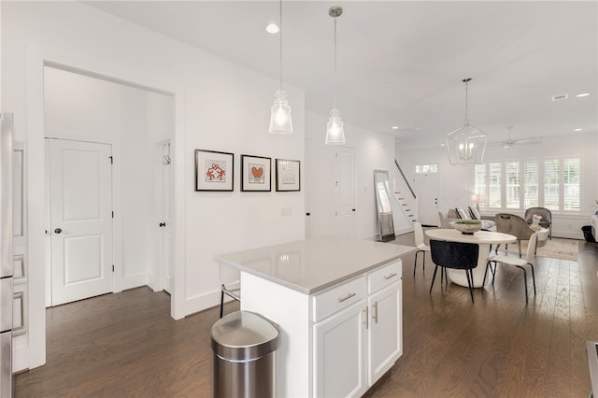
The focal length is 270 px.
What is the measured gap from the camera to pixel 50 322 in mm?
2879

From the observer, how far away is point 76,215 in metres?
3.42

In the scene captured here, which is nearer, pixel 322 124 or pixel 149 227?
pixel 149 227

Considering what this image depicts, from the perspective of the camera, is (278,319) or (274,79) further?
(274,79)

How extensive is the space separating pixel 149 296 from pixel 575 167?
10642mm

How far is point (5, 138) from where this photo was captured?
5.65ft

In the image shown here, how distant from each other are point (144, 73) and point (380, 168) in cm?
630

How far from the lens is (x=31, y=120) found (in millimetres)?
2094

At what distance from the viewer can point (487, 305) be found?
3.31 meters

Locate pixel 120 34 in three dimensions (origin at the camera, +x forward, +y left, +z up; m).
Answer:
(2.55, 1.66, 1.53)

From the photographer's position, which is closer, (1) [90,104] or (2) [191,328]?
(2) [191,328]

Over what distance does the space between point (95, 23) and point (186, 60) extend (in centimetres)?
81

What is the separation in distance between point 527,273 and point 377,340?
4212 mm

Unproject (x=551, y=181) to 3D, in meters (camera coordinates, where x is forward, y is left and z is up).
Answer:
(7.95, -7.32, 0.50)

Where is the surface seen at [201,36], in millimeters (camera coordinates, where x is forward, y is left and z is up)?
(2857, 1017, 1689)

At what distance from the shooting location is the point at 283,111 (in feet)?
6.95

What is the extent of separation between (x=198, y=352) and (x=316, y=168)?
159 inches

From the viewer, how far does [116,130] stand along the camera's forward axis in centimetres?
372

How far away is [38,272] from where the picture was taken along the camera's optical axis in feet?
7.02

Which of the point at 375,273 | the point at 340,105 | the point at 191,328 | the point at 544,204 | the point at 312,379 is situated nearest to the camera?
the point at 312,379

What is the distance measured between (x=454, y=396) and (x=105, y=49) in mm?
3908

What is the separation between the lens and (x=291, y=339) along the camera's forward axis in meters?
1.53

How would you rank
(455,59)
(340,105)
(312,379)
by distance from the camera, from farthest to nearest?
(340,105) → (455,59) → (312,379)
